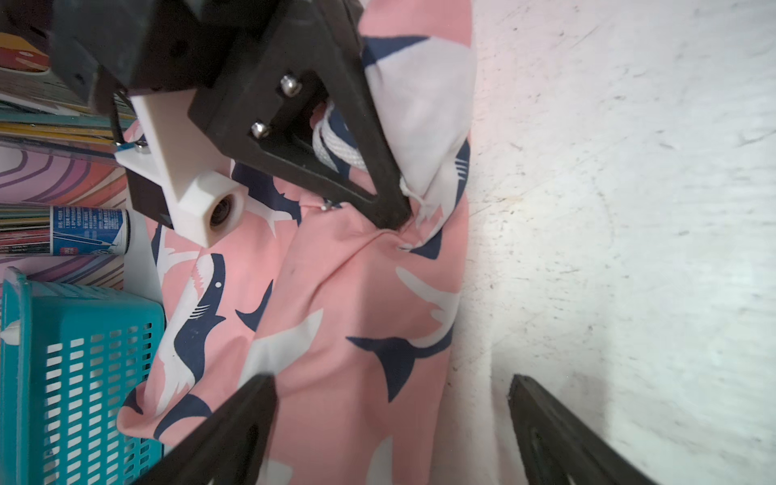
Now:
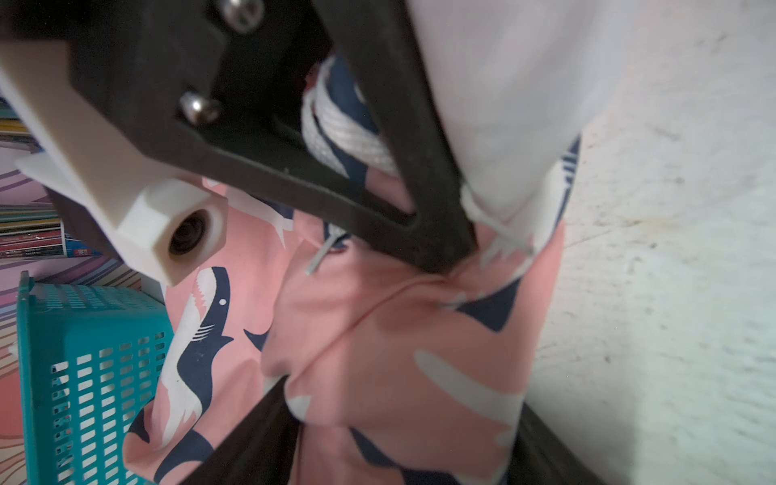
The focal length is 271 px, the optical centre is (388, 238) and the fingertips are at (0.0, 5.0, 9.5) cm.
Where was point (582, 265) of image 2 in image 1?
[476, 228]
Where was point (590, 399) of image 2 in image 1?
[483, 314]
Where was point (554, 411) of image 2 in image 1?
[464, 326]
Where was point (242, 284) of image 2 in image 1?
[236, 270]
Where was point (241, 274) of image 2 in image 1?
[236, 260]
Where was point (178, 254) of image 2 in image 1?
[213, 225]
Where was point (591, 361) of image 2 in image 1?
[483, 289]
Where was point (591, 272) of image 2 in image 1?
[482, 232]
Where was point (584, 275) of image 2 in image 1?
[478, 234]
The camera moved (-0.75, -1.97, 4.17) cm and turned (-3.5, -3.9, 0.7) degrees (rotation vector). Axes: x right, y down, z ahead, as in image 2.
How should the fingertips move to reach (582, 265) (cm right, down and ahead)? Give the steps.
Match in image 1: (476, 228)
Lens distortion: small
With the camera's turn undone = (476, 228) rotated by (3.5, 3.9, -0.7) degrees = (497, 210)
Shift in x = 497 - 582 = -85 px
Pixels from centre = 497 - 388 = 109 px
Depth = (focal length * move right - pixels from centre * move ahead) / shift = (271 * (-0.75) - 109 * 4.17) / (-85) = (-203.25 - 454.53) / (-85) = -657.78 / (-85) = 7.7 cm
Right of the camera = (x - centre x) * depth / focal length = (582 - 388) * 7.7 / 271 = 5.5 cm
Down from the camera = (y - centre y) * depth / focal length = (265 - 238) * 7.7 / 271 = 0.8 cm
From the fingertips = (right, down, depth) - fingertips = (5.5, 0.8, 7.7) - (0.0, 5.0, 9.5) = (5.5, -4.2, -1.8) cm
Is that point where the fingertips would close? no
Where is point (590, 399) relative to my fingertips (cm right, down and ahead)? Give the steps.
Match in image 1: (483, 314)
Lens distortion: small
With the camera's turn undone = (483, 314) rotated by (3.5, 3.9, -0.7) degrees = (503, 297)
Shift in y = 297 - 399 = -102 px
Pixels from centre = 297 - 238 = 59 px
Depth = (focal length * move down - pixels from centre * move ahead) / shift = (271 * (-1.97) - 59 * 4.17) / (-102) = (-533.87 - 246.03) / (-102) = -779.9 / (-102) = 7.6 cm
Right of the camera ≈ 5.7 cm
Down from the camera ≈ 4.3 cm
From the fingertips = (right, down, depth) - fingertips = (5.7, 4.3, 7.6) - (0.0, 5.0, 9.5) = (5.7, -0.7, -1.9) cm
Is that point where the fingertips would close? no
